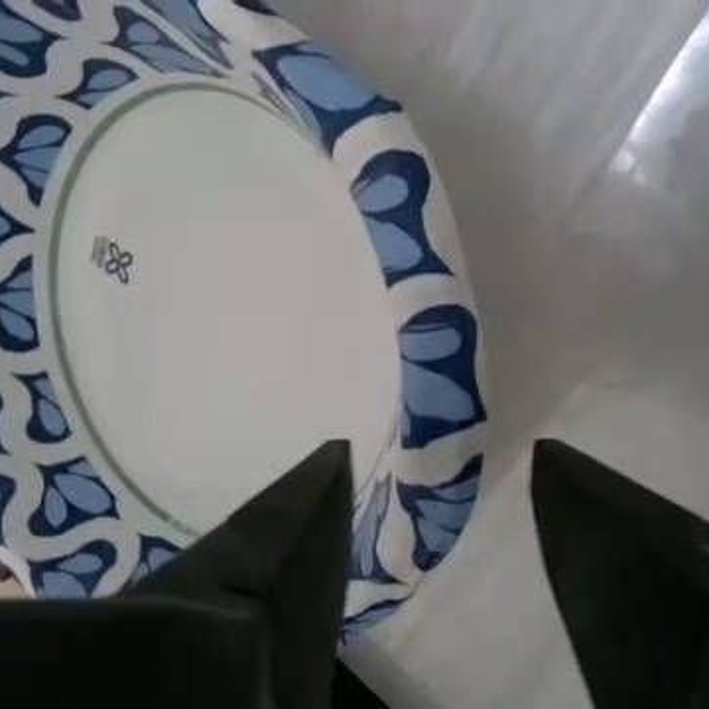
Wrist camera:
Do you need to move left to be aligned with the blue-and-white patterned bowl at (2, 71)? Reply YES or NO.
Answer:
YES
In this camera frame, is the blue-and-white patterned bowl above or below where the gripper is pointing, i.e. should it move up or down?
Answer:
up
find the forward offset of the blue-and-white patterned bowl from the fingertips along the gripper's pointing direction
Measure in centimetres. Just the number.
Answer:
6.6
